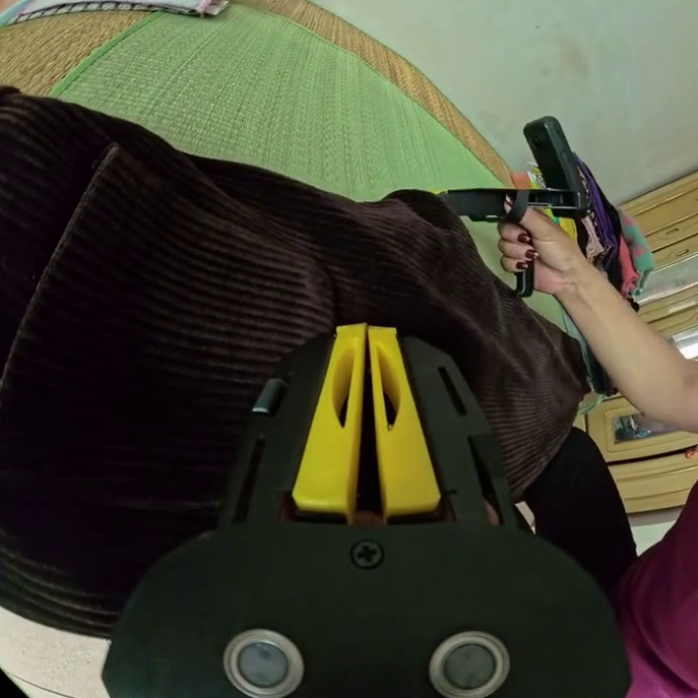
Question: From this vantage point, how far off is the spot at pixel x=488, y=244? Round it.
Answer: 83 cm

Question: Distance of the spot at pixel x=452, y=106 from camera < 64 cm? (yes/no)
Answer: no

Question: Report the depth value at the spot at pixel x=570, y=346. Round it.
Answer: 104 cm

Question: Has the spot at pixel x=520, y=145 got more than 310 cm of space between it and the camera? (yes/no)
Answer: no

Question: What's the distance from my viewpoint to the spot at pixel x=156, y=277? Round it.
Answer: 18 cm

